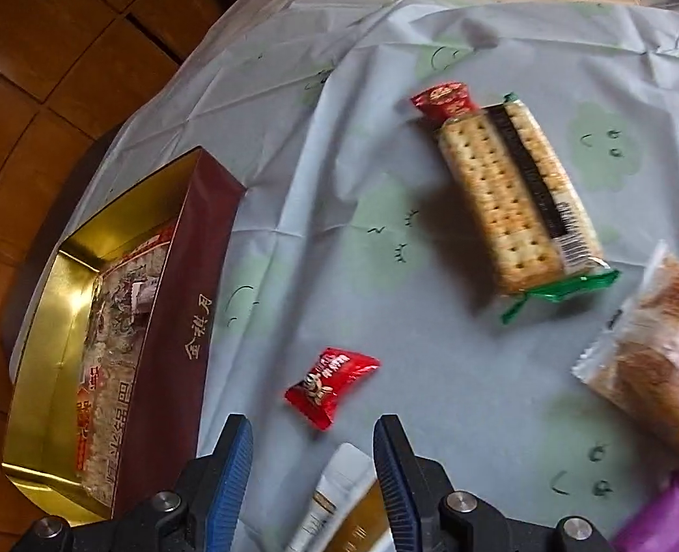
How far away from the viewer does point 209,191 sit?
10.31 inches

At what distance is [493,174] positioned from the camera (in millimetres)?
167

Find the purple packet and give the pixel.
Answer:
[670, 548]

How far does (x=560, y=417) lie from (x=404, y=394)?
0.069 m

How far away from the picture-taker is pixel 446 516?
70mm

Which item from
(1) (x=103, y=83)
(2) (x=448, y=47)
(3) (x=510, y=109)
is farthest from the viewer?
(1) (x=103, y=83)

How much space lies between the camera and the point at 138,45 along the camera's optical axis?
94.7 cm

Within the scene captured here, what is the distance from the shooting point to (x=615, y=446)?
0.118 m

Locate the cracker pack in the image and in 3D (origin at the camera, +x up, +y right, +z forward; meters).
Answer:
(517,196), at (0.036, 0.077, 0.160)

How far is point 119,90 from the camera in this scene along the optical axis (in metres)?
0.930

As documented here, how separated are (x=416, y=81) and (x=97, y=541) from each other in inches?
11.59

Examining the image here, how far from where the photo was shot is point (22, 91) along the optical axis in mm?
699

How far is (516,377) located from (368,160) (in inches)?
5.97

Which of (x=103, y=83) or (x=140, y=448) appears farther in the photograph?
(x=103, y=83)

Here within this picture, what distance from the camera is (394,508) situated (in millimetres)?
84

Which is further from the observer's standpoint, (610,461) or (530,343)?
(530,343)

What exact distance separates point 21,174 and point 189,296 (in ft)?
2.970

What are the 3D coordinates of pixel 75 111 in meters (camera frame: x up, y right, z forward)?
(0.463, -0.687, 0.837)

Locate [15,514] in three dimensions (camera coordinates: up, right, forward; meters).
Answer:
(-0.639, -0.900, 0.684)
